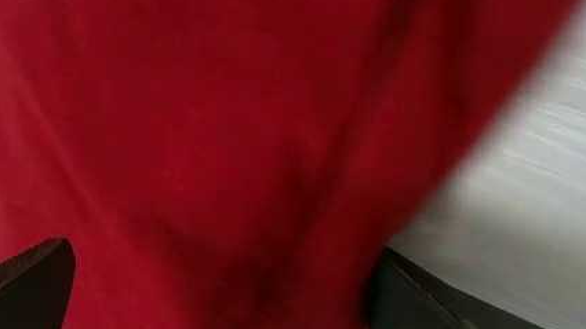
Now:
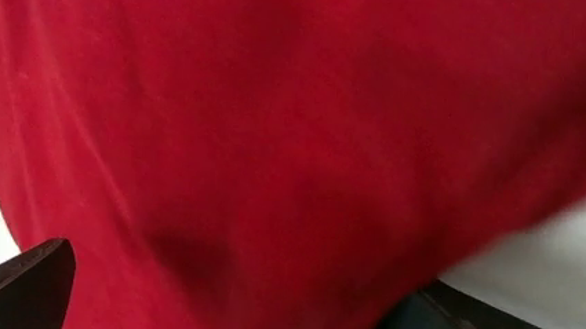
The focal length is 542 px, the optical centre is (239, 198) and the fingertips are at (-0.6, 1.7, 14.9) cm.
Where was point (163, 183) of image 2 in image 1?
[105, 140]
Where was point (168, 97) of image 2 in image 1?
[96, 47]
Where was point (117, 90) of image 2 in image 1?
[52, 46]
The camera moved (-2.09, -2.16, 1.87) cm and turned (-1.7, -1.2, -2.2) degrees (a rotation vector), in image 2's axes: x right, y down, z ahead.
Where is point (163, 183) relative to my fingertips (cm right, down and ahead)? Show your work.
Match in image 1: (105, 140)
Lens distortion: small
Without the rotation = (105, 140) rotated by (1.7, 1.2, 2.2) degrees = (119, 119)
Parallax in y = 119 − 183 = -64 px
Pixels from centre = 119 − 198 = -79 px
Depth = (focal length × move down − pixels from centre × move ahead) / parallax = (542 × (-2.16) − (-79) × 1.87) / (-64) = (-1170.72 − (-147.73)) / (-64) = -1022.99 / (-64) = 16.0 cm
Right of the camera = (x − centre x) × depth / focal length = (163 − 239) × 16.0 / 542 = -2.2 cm
Down from the camera = (y − centre y) × depth / focal length = (183 − 198) × 16.0 / 542 = -0.4 cm
From the fingertips = (right, down, depth) − fingertips = (-2.2, -0.4, 16.0) − (-0.6, 1.7, 14.9) = (-1.6, -2.1, 1.1) cm
If I closed now, would that point be between the fingertips? no
